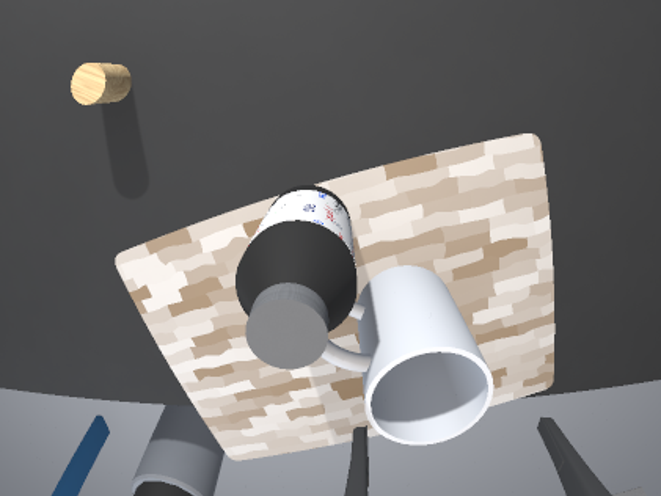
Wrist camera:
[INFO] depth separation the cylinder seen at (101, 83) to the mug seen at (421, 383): 5 centimetres
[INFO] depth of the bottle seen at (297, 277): 15 centimetres
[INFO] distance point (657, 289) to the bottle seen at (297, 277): 32 centimetres
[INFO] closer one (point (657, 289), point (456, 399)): point (456, 399)
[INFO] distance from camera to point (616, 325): 29 centimetres
